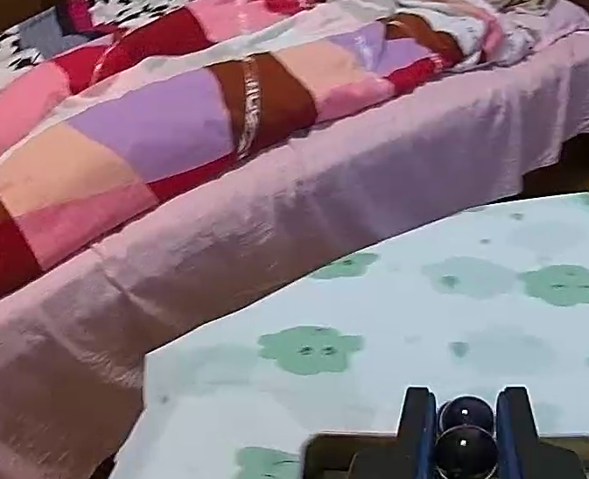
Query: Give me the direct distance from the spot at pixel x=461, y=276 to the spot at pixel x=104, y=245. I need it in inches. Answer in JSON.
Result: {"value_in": 21.5}
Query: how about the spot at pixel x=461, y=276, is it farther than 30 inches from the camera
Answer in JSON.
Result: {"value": false}
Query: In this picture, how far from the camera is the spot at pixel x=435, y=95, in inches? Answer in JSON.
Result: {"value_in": 42.8}
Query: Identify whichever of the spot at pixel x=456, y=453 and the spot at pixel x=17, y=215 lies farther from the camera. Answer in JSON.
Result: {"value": "spot at pixel x=17, y=215"}
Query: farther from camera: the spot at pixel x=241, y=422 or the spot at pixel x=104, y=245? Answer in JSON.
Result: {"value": "spot at pixel x=104, y=245"}
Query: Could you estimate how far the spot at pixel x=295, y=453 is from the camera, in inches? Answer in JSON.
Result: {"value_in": 10.9}
